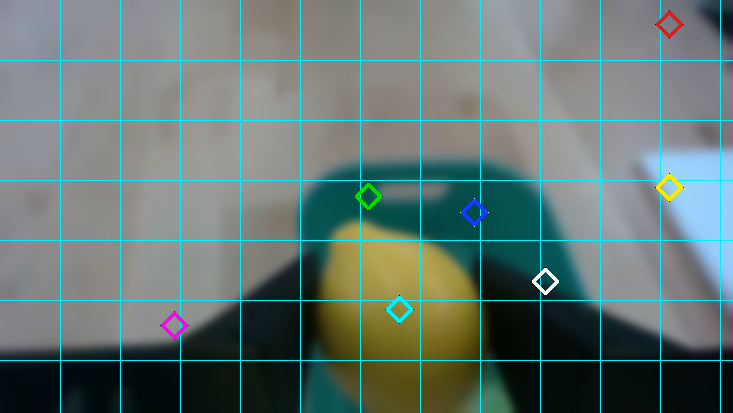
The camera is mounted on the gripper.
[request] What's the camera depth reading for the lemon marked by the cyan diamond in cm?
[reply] About 8.4 cm.
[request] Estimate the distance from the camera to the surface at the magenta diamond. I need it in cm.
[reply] About 17.7 cm.
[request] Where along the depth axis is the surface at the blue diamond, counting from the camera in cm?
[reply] About 17.5 cm.
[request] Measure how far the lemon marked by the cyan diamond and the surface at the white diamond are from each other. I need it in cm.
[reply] About 10.3 cm.
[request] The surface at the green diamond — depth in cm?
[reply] About 16.9 cm.
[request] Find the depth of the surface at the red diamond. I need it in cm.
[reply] About 32.9 cm.
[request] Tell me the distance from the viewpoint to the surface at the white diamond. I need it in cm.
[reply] About 15.9 cm.
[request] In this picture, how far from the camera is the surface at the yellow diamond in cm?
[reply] About 22.9 cm.
